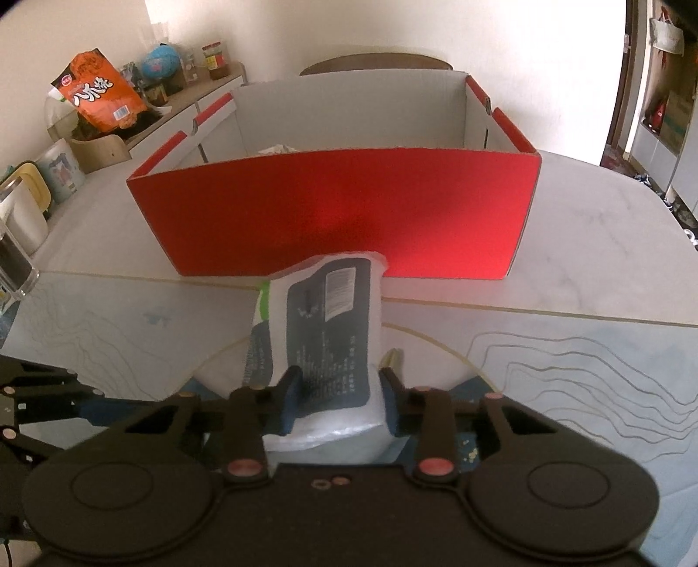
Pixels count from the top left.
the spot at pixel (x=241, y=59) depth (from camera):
86.9 centimeters.
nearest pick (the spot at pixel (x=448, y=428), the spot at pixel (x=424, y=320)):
The spot at pixel (x=448, y=428).
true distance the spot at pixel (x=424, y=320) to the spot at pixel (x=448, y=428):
15.1 centimeters.
